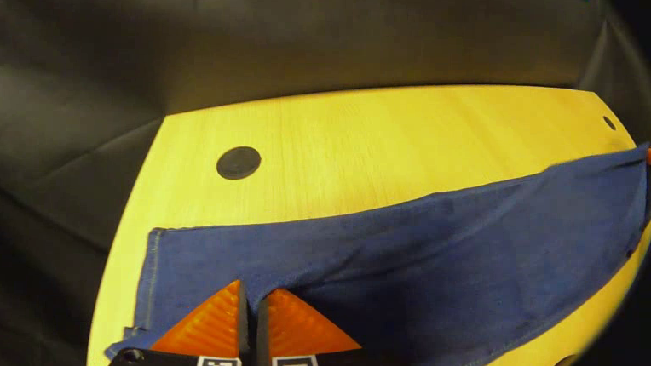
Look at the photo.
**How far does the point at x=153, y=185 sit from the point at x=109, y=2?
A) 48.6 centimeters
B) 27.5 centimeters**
B)

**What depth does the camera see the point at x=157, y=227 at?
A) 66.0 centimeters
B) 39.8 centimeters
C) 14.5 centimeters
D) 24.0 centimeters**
D)

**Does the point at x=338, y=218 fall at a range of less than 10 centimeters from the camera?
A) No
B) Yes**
A)

